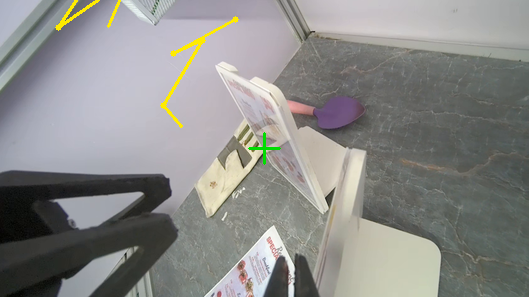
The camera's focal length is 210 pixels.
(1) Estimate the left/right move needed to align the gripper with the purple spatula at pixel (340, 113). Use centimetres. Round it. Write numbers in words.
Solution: right ten centimetres
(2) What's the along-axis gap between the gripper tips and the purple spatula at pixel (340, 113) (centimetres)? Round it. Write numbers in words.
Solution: thirty-three centimetres
